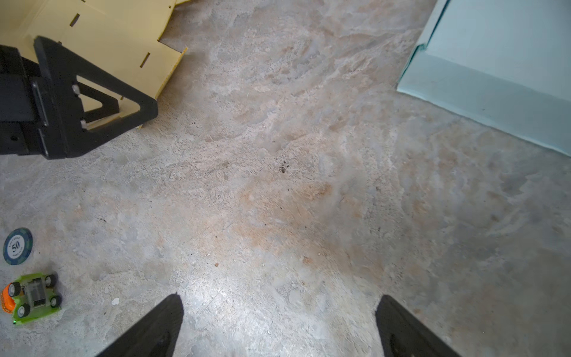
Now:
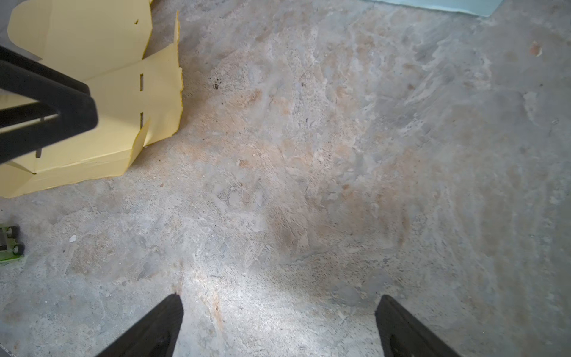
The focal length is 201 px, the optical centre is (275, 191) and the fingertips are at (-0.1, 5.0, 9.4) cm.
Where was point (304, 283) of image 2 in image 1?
out of view
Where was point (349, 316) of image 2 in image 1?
out of view
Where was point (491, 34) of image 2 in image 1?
out of view
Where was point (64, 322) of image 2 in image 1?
out of view
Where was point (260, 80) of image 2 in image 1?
[331, 174]
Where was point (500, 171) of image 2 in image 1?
out of view
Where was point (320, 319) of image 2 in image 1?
out of view
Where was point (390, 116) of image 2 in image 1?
[470, 245]
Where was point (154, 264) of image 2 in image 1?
[203, 349]
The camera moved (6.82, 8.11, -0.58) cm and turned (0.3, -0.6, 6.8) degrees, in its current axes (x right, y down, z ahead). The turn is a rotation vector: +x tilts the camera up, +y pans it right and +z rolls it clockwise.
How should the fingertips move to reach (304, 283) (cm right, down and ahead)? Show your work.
In image 1: out of view, so can't triangulate
Depth ≈ 16.3 cm
Right of the camera ≈ 2.4 cm
Down from the camera ≈ 6.9 cm
From the fingertips = (right, down, depth) - fingertips = (2.4, 6.9, 16.3) - (-0.1, 5.0, 9.4) = (2.5, 1.9, 6.9) cm
Between the fingers? no
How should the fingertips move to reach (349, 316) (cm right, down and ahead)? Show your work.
In image 1: out of view, so can't triangulate
Depth ≈ 15.3 cm
Right of the camera ≈ 5.7 cm
Down from the camera ≈ 8.8 cm
From the fingertips = (right, down, depth) - fingertips = (5.7, 8.8, 15.3) - (-0.1, 5.0, 9.4) = (5.8, 3.8, 5.9) cm
Between the fingers? no
